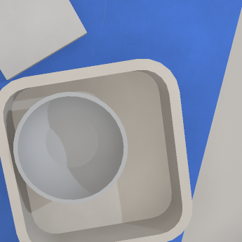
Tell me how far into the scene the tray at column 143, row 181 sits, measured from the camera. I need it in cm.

About 27.3 cm.

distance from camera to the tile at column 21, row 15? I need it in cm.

About 24.0 cm.

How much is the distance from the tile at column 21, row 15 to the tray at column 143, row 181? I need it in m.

About 0.160 m.

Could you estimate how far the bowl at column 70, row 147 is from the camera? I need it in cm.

About 25.8 cm.

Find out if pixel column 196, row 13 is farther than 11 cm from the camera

Yes.

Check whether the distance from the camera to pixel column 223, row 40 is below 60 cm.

Yes.

